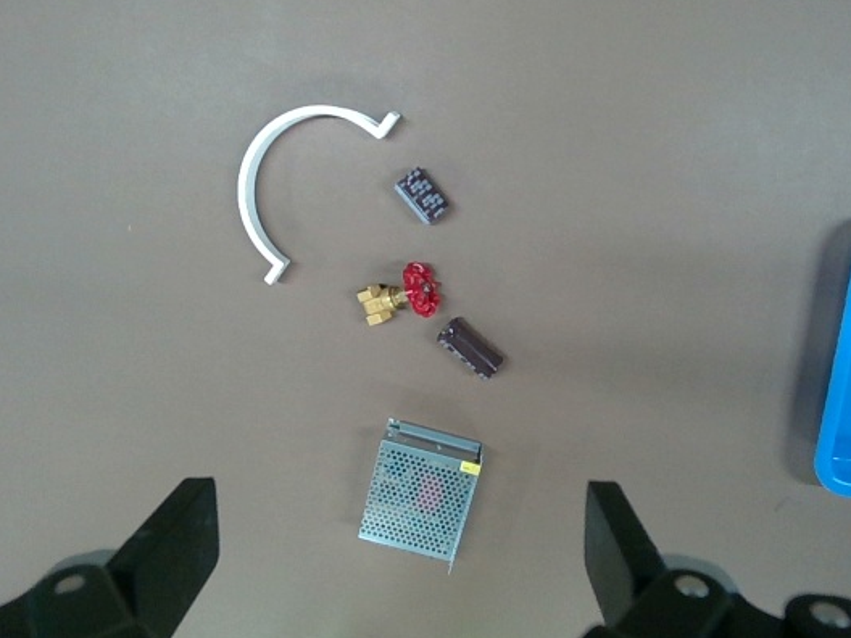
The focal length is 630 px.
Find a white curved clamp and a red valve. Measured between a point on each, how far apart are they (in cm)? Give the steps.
White curved clamp: pixel (250, 163), depth ≈ 57.6 cm
Red valve: pixel (419, 279), depth ≈ 56.6 cm
Difference across the image ≈ 19.0 cm
Depth difference = 57.6 − 56.6 = 1.0 cm
Straight-line distance = √(difference across the image² + depth difference²) = √(19.0² + 1.0²) = 19.0 cm
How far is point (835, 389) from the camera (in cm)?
56.5
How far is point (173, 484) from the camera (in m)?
0.66
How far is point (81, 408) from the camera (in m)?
0.66
